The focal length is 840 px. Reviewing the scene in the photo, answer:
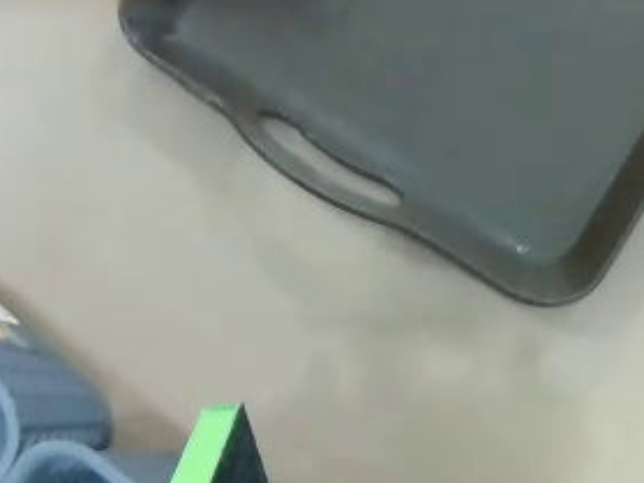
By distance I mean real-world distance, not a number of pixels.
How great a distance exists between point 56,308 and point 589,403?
28.0 cm

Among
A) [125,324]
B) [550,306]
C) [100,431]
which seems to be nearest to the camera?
[550,306]

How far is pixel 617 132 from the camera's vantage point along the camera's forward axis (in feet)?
1.336

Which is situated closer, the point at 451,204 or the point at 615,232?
the point at 615,232

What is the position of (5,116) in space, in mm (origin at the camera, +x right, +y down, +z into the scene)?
(-183, -69, 458)

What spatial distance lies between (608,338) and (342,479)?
0.148m

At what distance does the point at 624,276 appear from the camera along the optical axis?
0.401 meters

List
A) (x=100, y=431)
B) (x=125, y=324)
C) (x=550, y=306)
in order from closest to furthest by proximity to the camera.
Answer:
(x=550, y=306), (x=100, y=431), (x=125, y=324)

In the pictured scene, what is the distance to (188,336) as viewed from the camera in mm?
425

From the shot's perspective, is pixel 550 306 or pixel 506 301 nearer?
pixel 550 306

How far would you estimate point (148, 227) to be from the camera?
17.18 inches

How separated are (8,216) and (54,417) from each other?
14.8 cm

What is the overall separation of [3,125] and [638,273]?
0.356m

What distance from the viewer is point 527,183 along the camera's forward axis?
41.0cm

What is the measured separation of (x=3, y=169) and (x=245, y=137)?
0.155 metres

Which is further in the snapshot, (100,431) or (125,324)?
(125,324)

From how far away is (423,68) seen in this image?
42.5cm

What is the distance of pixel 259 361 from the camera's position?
41.9 centimetres

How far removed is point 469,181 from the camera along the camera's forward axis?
0.414m

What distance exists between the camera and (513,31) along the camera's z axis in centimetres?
42.2

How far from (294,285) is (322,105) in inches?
3.68

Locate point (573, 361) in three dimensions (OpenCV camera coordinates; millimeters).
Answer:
(123, 60, 398)

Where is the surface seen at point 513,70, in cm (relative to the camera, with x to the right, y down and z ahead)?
(9.8, -8.8, 41.9)
